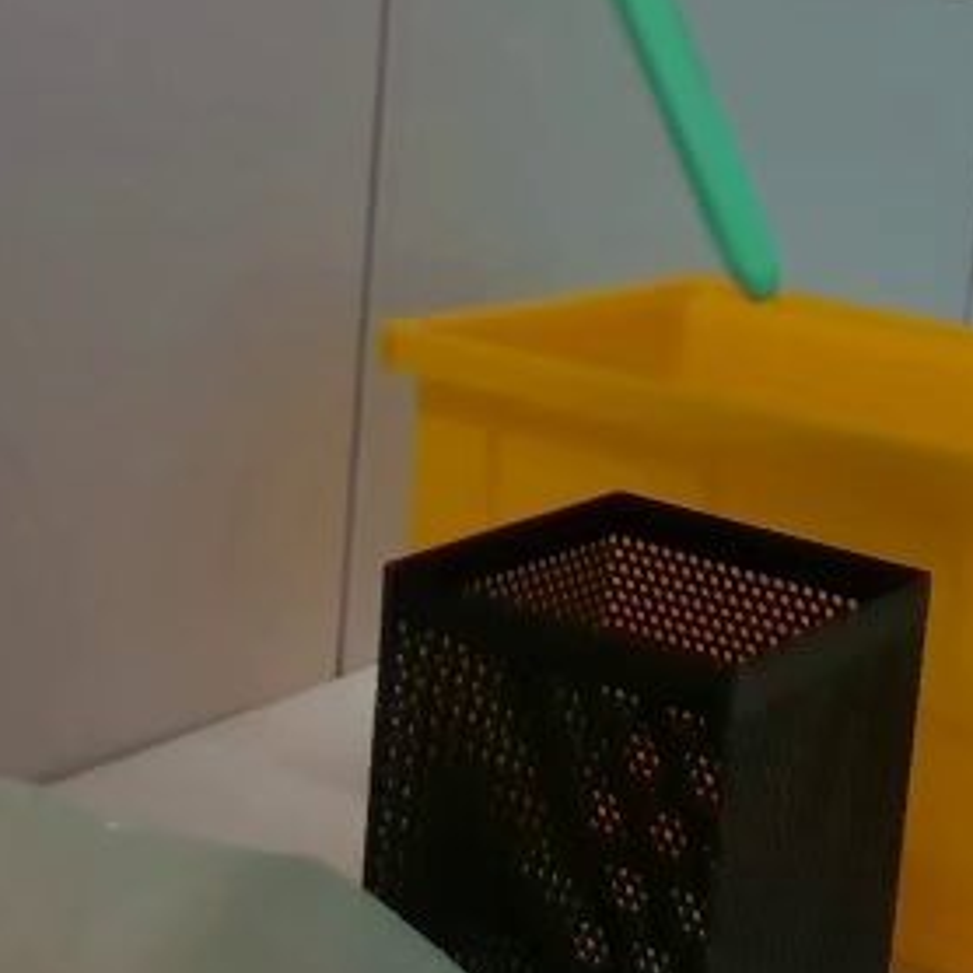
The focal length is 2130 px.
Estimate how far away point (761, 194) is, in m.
0.784
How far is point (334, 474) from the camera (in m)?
0.604
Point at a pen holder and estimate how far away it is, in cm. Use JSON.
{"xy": [638, 768], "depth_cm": 34.2}
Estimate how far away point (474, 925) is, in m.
0.362
